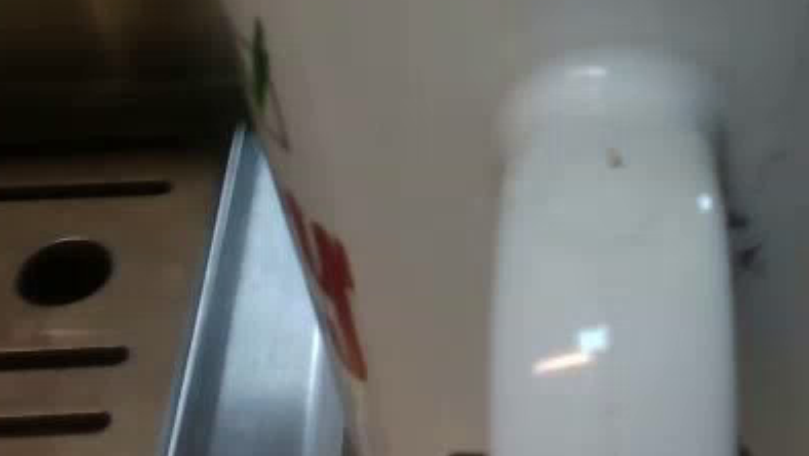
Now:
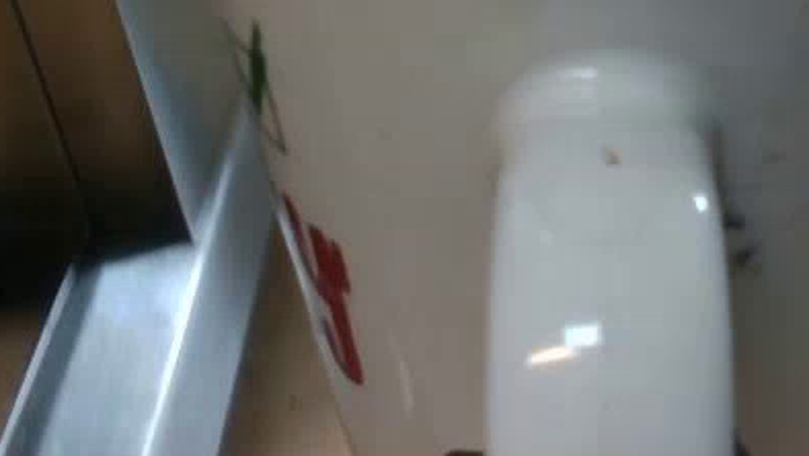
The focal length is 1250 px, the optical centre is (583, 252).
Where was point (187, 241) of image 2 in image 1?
hidden
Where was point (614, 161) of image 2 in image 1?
moved
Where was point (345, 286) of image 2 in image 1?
on the gripper
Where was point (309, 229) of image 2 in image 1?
on the gripper
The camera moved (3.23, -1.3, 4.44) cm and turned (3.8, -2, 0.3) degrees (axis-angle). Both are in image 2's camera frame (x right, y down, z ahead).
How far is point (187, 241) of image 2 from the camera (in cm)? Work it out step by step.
In image 1: hidden, so can't triangulate
Depth ≈ 27.1 cm
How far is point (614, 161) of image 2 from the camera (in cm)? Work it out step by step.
In image 1: it moved, so can't triangulate
Depth ≈ 9.6 cm
